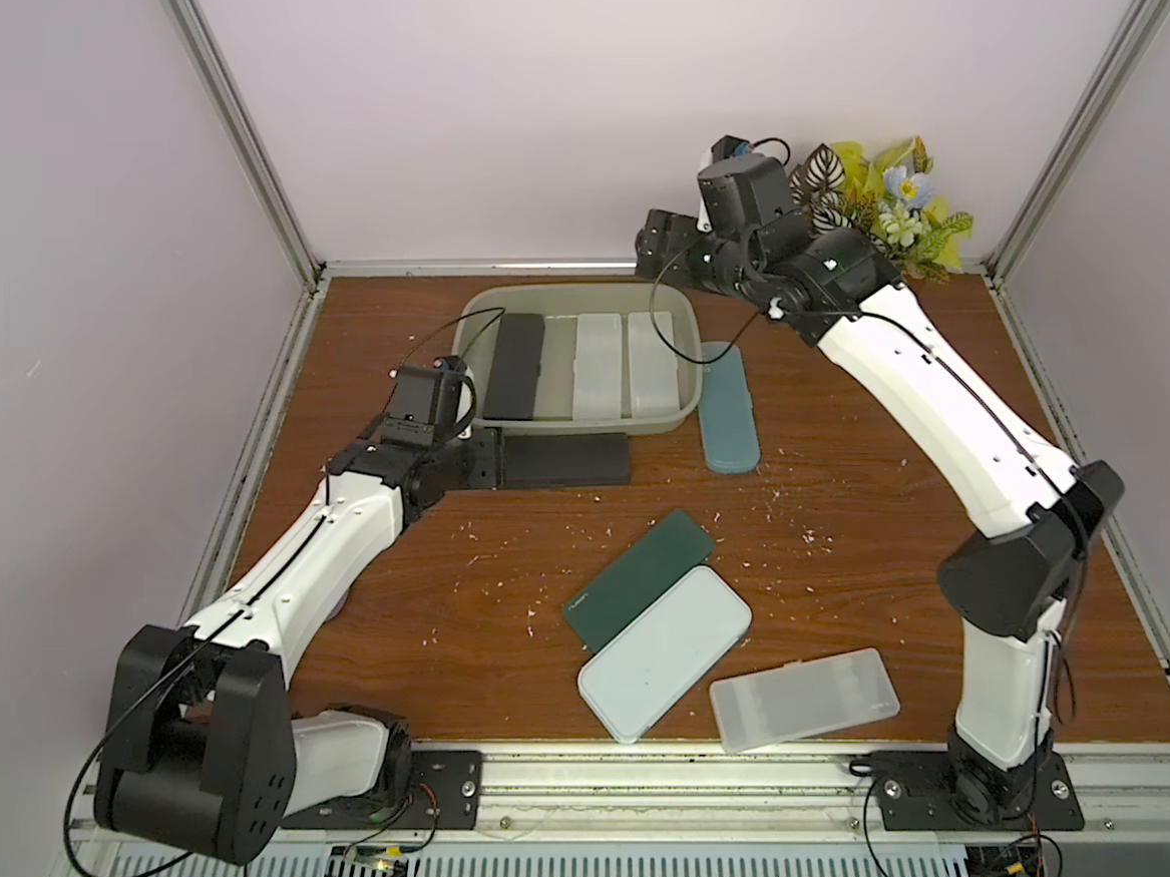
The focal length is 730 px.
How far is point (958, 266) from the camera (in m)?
0.973
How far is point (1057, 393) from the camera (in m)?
1.128
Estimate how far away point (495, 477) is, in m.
0.787
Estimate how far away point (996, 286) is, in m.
1.253
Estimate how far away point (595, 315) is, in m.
1.132
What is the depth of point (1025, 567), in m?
0.462
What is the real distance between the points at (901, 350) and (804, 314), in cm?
7.1
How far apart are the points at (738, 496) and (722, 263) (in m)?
0.451
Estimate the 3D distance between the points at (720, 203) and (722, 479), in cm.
51.3
